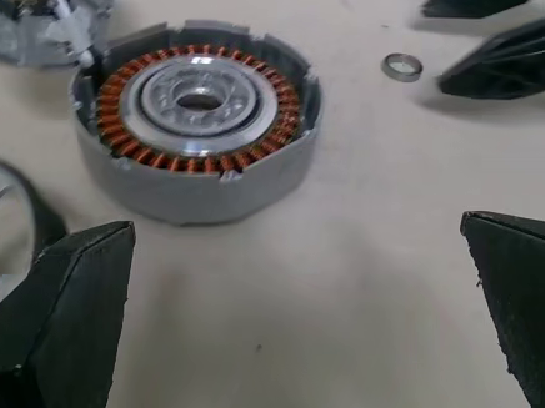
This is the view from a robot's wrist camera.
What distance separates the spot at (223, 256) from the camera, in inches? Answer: 6.5 inches.
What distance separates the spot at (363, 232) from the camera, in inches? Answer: 7.1 inches.
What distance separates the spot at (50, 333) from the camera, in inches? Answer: 2.5 inches.
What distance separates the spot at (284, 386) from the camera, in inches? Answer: 5.5 inches.
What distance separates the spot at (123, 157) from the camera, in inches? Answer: 6.3 inches.
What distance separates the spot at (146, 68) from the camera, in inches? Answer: 7.4 inches.
